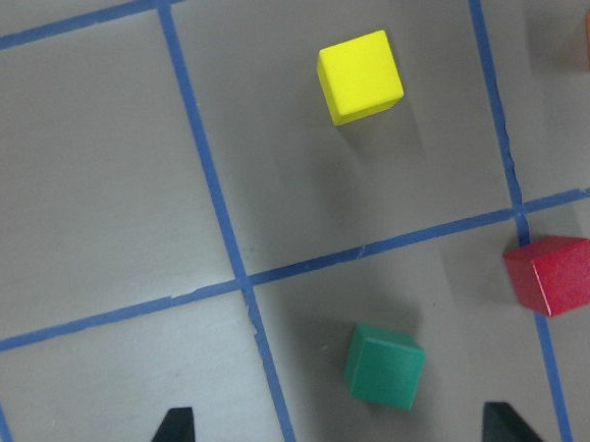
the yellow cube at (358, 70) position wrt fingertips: right: 3.1 cm, up: 16.5 cm, forward: 19.9 cm
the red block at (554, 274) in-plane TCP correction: right: 18.3 cm, up: 1.5 cm
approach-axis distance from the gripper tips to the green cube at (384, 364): 19.8 cm
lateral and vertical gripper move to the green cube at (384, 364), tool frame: right: 5.4 cm, down: 5.5 cm
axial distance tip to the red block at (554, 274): 20.1 cm
